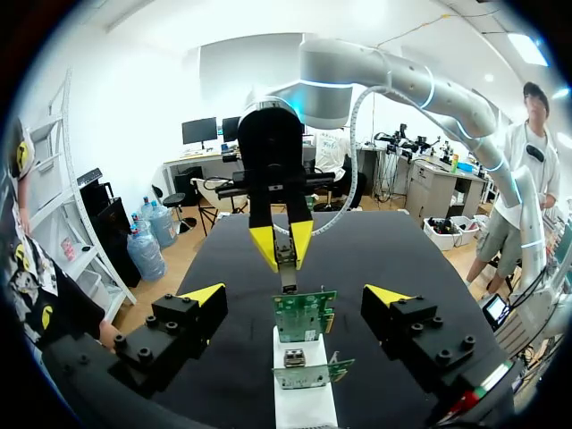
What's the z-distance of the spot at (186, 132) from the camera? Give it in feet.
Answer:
7.5
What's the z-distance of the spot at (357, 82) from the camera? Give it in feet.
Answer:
0.7
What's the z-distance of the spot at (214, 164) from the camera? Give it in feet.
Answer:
8.4
